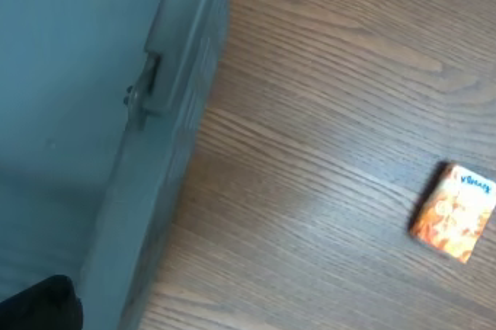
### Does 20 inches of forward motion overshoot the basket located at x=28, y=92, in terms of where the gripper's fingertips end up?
yes

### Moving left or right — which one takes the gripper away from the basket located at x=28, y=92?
right

